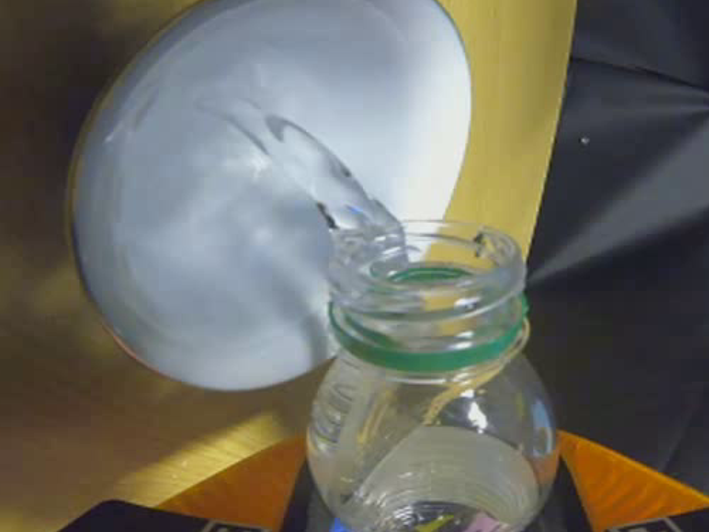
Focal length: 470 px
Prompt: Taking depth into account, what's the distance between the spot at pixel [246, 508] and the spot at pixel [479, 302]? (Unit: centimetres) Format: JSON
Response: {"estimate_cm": 7.5}

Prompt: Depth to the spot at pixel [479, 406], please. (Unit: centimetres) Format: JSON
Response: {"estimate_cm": 9.1}

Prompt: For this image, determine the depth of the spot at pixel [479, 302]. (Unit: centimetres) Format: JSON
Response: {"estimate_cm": 8.1}

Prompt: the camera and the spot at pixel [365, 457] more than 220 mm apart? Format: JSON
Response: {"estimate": false}

